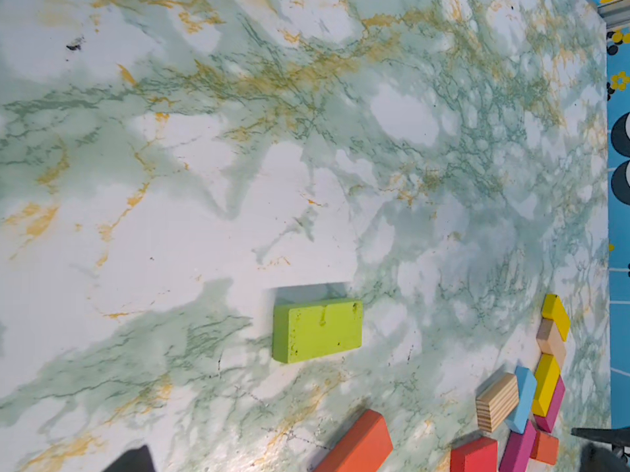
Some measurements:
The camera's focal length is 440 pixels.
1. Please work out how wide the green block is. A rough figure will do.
Around 3 cm across.
